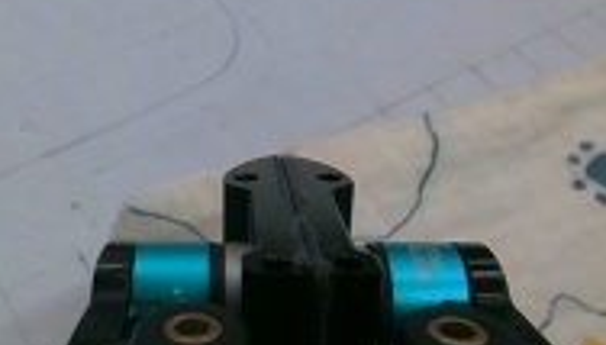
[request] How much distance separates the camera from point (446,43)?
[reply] Somewhere near 23.9 centimetres.
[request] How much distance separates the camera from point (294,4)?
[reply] Somewhere near 23.6 centimetres.
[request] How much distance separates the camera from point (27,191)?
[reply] Somewhere near 17.1 centimetres.
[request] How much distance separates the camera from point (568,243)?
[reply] Somewhere near 19.5 centimetres.
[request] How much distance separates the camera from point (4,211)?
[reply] Somewhere near 16.6 centimetres.
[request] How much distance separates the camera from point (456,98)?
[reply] Somewhere near 22.3 centimetres.
